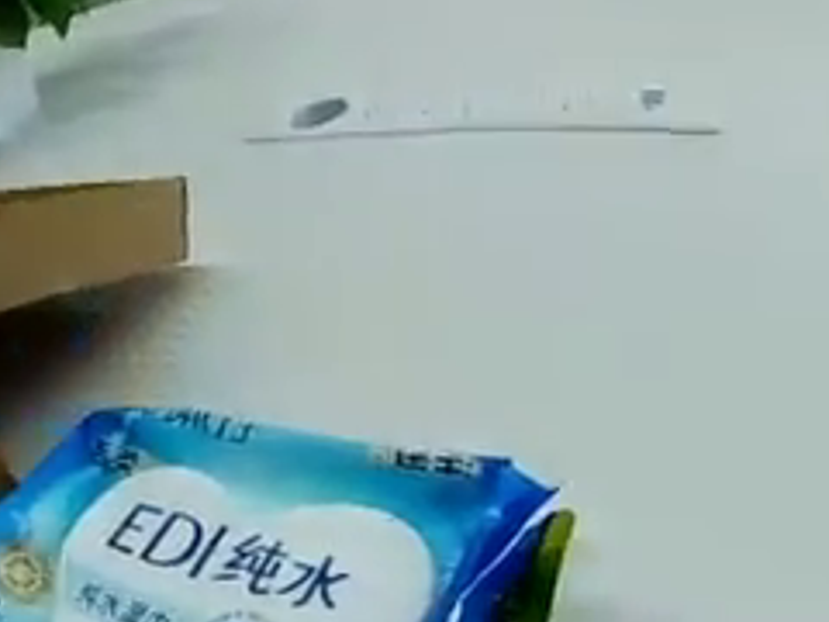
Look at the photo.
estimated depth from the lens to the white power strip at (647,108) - 38 centimeters
